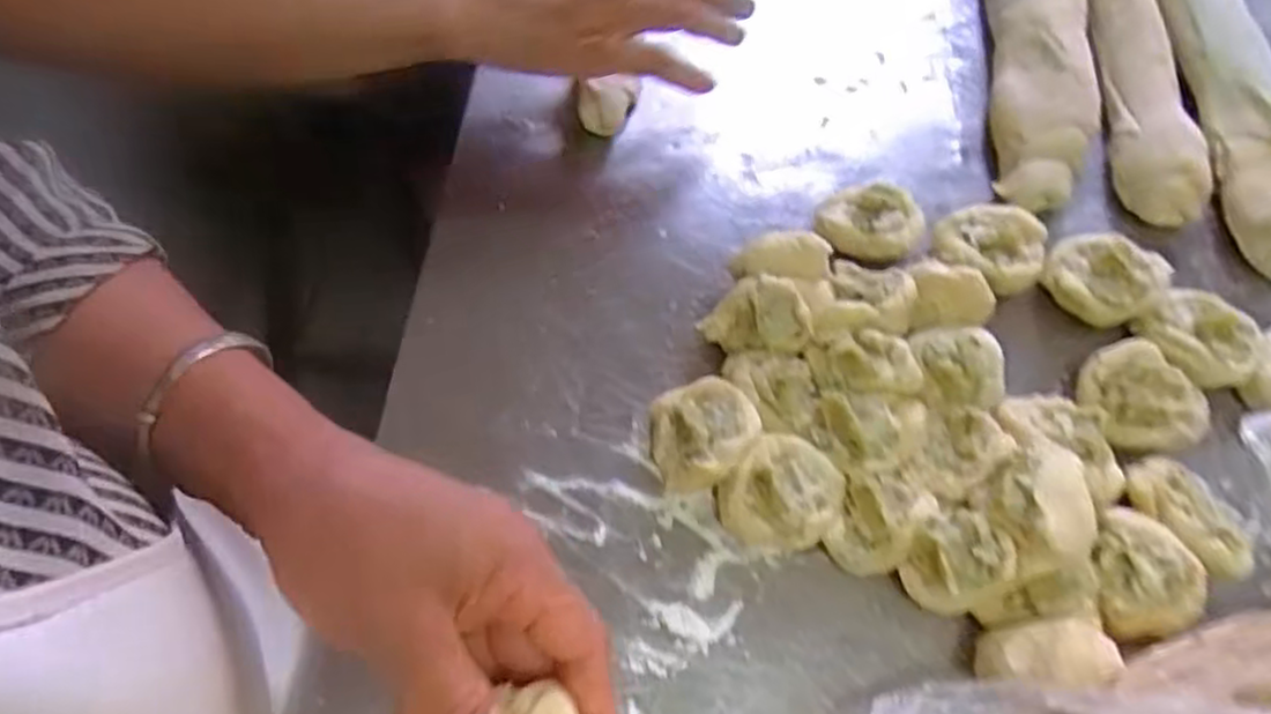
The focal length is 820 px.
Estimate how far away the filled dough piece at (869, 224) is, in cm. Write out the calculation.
Edges: (813, 224), (925, 224)
Actual size ≈ 5.8 cm
Apparent size = 925 - 813 = 112 px
Distance = focal length × actual size / apparent size = 820 × 5.8 / 112 = 42.5 cm
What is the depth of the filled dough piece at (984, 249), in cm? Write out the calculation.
Edges: (931, 248), (1047, 248)
Actual size ≈ 6.0 cm
Apparent size = 1047 - 931 = 116 px
Distance = focal length × actual size / apparent size = 820 × 6.0 / 116 = 42.4 cm
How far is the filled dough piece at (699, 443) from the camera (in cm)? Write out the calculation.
Edges: (708, 376), (708, 490)
Actual size ≈ 5.3 cm
Apparent size = 490 - 376 = 114 px
Distance = focal length × actual size / apparent size = 820 × 5.3 / 114 = 38.1 cm
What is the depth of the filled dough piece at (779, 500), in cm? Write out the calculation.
Edges: (715, 491), (845, 491)
Actual size ≈ 5.8 cm
Apparent size = 845 - 715 = 130 px
Distance = focal length × actual size / apparent size = 820 × 5.8 / 130 = 36.6 cm
